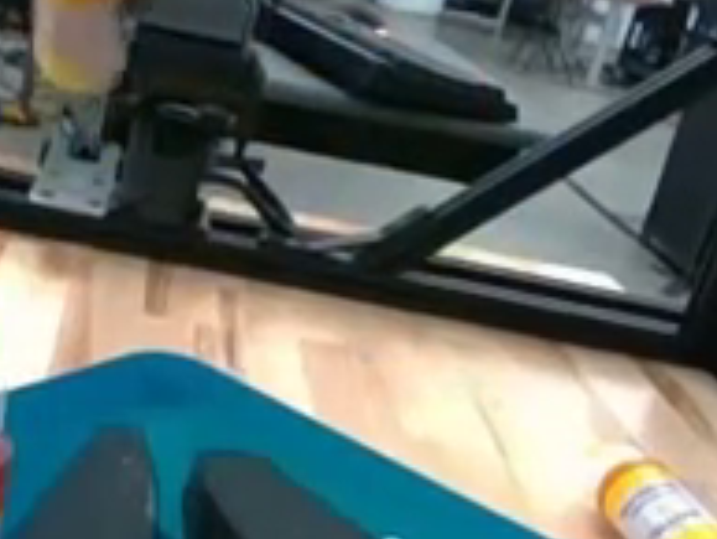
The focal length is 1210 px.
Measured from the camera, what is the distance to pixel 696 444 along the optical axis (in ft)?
2.688

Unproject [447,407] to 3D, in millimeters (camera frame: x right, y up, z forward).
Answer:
(49, -83, 761)

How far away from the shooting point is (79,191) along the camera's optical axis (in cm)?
87.2

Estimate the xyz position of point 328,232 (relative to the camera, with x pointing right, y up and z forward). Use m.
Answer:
(-0.029, 0.030, 0.999)

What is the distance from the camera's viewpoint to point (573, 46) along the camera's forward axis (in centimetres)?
459.5

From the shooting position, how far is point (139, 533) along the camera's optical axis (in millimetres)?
82

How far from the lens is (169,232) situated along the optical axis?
880mm

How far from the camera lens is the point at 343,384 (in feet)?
2.452

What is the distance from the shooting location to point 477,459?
0.700m

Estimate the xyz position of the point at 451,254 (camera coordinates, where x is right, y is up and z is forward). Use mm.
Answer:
(68, 12, 1021)

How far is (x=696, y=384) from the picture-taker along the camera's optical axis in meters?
0.938

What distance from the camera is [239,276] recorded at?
2.926ft
